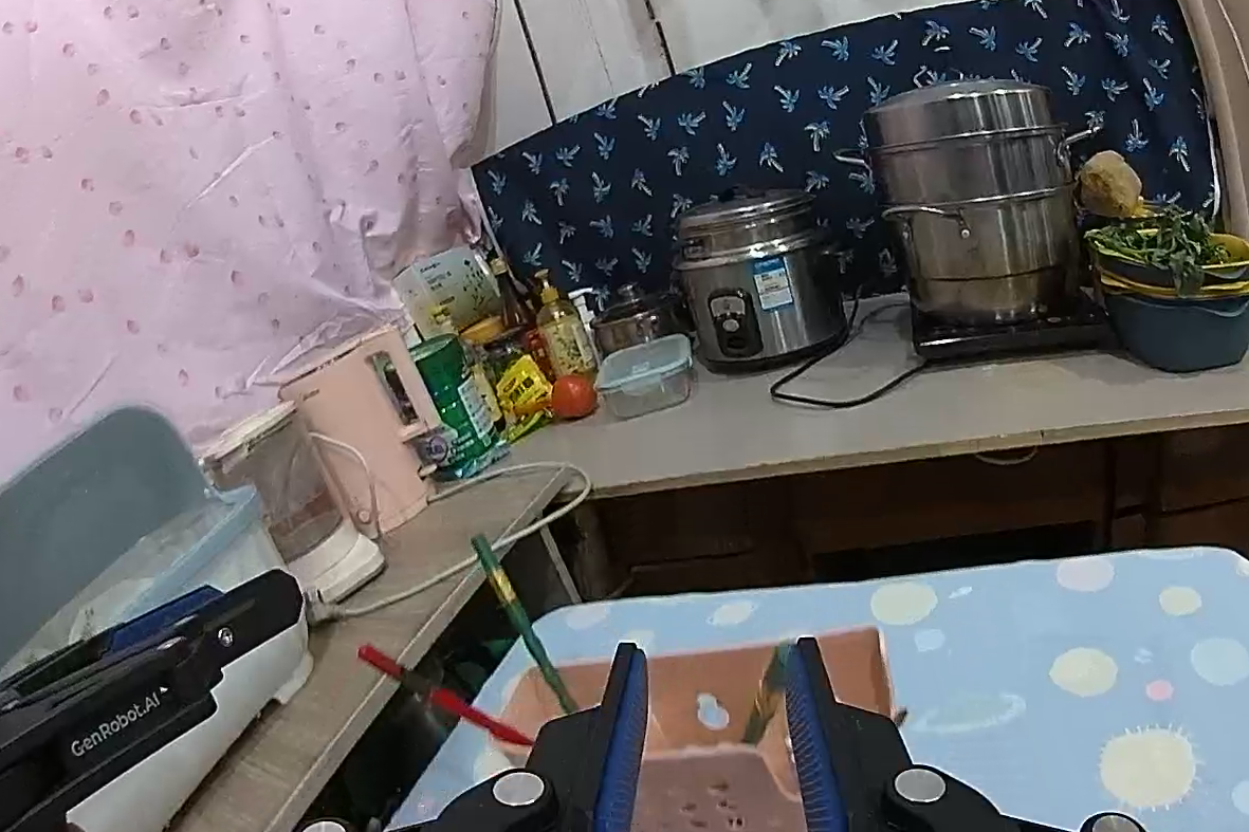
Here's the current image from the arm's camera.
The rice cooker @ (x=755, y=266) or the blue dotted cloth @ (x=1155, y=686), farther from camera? The rice cooker.
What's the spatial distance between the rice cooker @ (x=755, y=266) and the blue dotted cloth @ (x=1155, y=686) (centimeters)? Roughly 76.0 cm.
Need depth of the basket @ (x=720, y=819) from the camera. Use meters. Roughly 0.273 m.
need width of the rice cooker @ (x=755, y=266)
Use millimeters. Roughly 242 mm.
